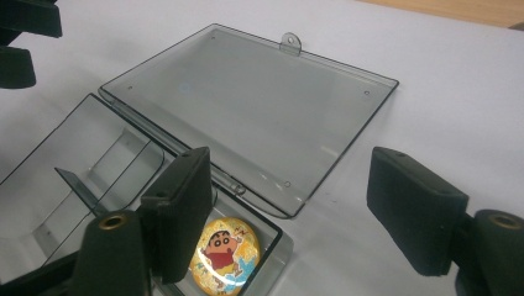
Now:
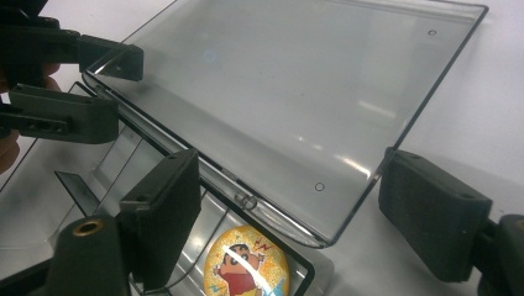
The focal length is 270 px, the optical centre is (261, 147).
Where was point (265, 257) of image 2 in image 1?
[242, 239]
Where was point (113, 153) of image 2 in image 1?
[108, 157]
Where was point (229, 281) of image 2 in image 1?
[212, 259]
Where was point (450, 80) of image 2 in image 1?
[375, 125]
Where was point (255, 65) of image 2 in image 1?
[241, 98]
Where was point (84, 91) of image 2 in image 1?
[99, 102]
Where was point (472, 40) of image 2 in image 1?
[390, 100]
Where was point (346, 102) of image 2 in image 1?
[308, 133]
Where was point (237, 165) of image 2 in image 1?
hidden
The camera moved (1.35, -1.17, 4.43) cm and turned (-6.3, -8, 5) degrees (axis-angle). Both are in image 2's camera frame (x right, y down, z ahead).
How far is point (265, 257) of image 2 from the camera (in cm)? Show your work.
In image 1: (242, 239)
Lens distortion: small
With the camera's turn undone = (242, 239) rotated by (6.3, 8, -5) degrees = (286, 207)
Parallax in y = 207 - 257 = -50 px
Pixels from centre = 207 - 147 = 60 px
Depth = (focal length * move down - pixels from centre * move ahead) / parallax = (270 * (-1.17) - 60 * 4.43) / (-50) = (-315.9 - 265.8) / (-50) = -581.7 / (-50) = 11.6 cm
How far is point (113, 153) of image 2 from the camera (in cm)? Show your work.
In image 1: (108, 157)
Lens distortion: small
With the camera's turn undone = (108, 157) rotated by (6.3, 8, -5) degrees = (155, 138)
Parallax in x = 155 - 113 = 42 px
Pixels from centre = 155 - 261 = -106 px
Depth = (focal length * move right - pixels from centre * move ahead) / parallax = (270 * 1.35 - (-106) * 4.43) / 42 = (364.5 - (-469.58)) / 42 = 834.08 / 42 = 19.9 cm
